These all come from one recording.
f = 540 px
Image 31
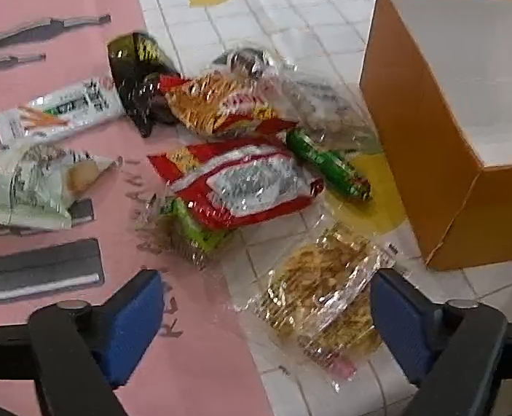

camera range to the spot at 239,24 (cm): 56.7
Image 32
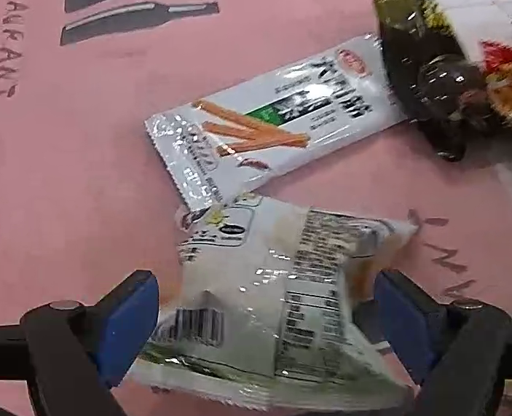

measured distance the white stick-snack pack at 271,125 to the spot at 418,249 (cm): 9.2
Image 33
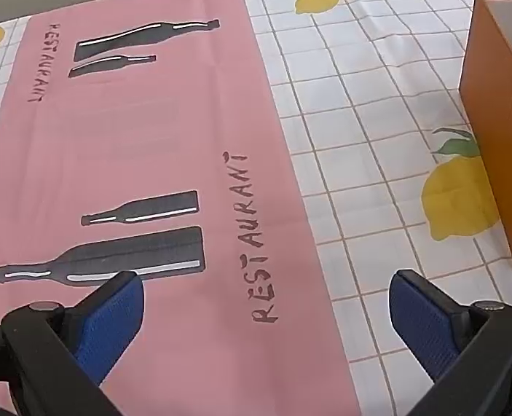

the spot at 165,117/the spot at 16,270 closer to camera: spot at 16,270
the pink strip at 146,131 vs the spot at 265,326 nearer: spot at 265,326
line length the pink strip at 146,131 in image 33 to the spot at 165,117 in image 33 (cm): 2.4
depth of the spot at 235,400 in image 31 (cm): 32.6
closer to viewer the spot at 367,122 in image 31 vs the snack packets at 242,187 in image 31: snack packets at 242,187 in image 31
